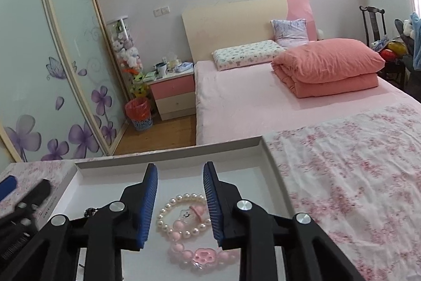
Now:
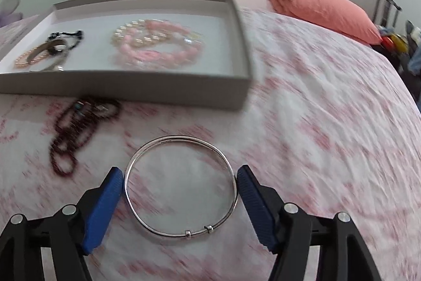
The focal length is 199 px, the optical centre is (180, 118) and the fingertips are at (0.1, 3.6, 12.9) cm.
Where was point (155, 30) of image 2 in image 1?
[200, 216]
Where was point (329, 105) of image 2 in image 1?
[372, 234]
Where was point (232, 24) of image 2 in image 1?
[270, 171]
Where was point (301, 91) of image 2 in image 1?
[348, 235]
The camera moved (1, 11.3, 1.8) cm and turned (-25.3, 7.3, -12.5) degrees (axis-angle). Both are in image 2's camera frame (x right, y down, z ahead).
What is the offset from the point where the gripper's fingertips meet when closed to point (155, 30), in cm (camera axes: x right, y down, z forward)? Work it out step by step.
In image 1: (200, 216)
Lens distortion: too large to triangulate
Depth by eye ≈ 22.0 cm
Right of the camera ≈ -3.0 cm
Down from the camera ≈ -10.5 cm
From the fingertips = (right, down, depth) - fingertips = (-3.0, -10.5, 22.0) - (0.1, 3.6, 12.9) = (-3.1, -14.1, 9.1) cm
Between the fingers? no
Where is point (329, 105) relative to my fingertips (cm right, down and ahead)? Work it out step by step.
In image 1: (372, 234)
Lens distortion: too large to triangulate
Depth by eye ≈ 15.8 cm
Right of the camera ≈ 14.9 cm
Down from the camera ≈ -1.3 cm
From the fingertips = (right, down, depth) - fingertips = (14.9, -1.3, 15.8) - (0.1, 3.6, 12.9) = (14.8, -4.9, 2.9) cm
Between the fingers? no
